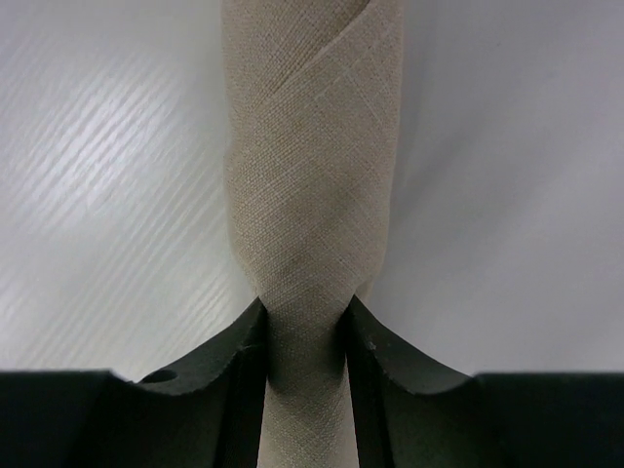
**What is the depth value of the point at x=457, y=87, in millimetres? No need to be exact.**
Approx. 137 mm.

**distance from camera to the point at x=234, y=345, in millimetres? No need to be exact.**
Approx. 87 mm.

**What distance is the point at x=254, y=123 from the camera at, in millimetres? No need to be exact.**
Approx. 112 mm.

